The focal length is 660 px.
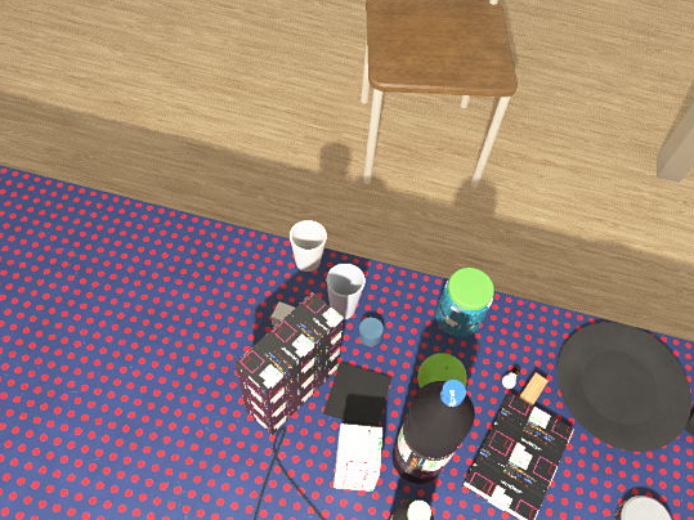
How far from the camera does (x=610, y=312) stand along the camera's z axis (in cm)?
205.6

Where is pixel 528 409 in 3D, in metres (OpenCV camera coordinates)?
(0.313, 0.258, 1.112)

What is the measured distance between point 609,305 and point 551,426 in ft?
3.600

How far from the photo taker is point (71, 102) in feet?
7.830

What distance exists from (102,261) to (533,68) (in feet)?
6.534

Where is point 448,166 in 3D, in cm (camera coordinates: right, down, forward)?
(36.4, -33.3, 233.4)

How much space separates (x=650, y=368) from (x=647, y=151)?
1498 millimetres

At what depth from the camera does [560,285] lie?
2.099 meters

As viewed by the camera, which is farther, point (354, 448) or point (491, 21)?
point (491, 21)

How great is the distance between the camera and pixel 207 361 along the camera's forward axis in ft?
3.797

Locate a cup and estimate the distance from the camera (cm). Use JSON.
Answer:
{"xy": [345, 285], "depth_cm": 120.0}

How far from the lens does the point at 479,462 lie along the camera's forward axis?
106.0 cm

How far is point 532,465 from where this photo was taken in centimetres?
106.2

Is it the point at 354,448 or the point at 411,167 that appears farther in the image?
the point at 411,167

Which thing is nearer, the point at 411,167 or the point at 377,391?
the point at 377,391

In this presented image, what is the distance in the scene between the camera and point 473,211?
7.332 ft

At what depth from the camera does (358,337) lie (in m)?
1.196

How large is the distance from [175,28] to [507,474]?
2.210 meters

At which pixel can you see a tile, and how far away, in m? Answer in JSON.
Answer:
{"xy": [357, 395], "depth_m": 1.129}
